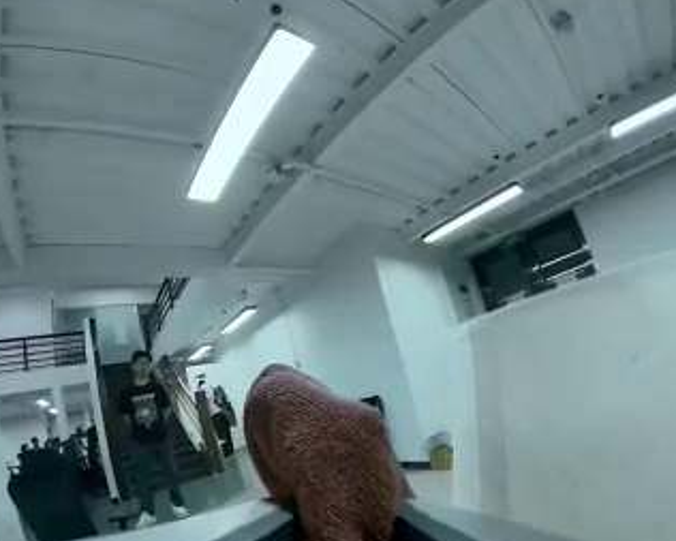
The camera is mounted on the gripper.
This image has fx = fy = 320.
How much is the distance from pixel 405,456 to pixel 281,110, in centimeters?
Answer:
334.1 centimeters.
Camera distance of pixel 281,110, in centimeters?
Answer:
208.4 centimeters.
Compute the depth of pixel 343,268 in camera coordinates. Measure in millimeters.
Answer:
3883 millimeters.
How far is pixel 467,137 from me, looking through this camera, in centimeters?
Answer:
276.8 centimeters.
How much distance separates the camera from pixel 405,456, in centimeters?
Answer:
301.0 centimeters.
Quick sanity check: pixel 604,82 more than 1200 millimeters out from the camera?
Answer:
Yes.
